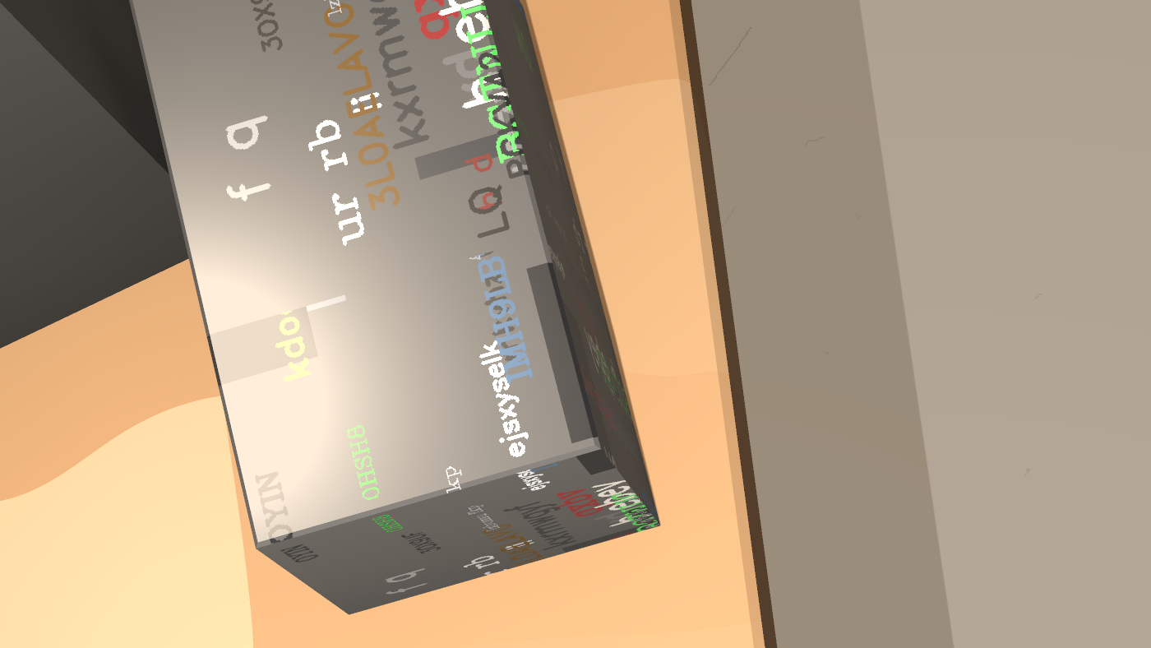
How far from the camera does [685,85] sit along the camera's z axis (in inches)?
28.55

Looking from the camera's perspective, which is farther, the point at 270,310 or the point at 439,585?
the point at 439,585

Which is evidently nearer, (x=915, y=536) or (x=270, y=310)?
(x=270, y=310)

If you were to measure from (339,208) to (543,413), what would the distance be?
0.06 meters

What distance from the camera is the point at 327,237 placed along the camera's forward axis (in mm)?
649

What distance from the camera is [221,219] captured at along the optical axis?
65.4cm

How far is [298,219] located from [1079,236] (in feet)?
3.43

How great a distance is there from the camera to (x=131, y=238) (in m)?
0.71

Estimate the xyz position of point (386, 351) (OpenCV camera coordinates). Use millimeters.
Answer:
(-34, 5, 642)

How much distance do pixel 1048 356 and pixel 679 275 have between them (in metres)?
0.95

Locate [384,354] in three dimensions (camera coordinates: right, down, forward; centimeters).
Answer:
(-3.4, 0.6, 64.2)

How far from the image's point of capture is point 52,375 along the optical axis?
2.401 feet

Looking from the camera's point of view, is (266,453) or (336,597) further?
(336,597)

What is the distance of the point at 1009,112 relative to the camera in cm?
167.7

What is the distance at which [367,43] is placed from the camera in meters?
0.66

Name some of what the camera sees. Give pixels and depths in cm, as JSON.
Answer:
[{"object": "box", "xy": [392, 289], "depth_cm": 64.5}]

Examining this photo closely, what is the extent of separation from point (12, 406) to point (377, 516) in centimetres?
12.4

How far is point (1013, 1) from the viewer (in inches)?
66.53
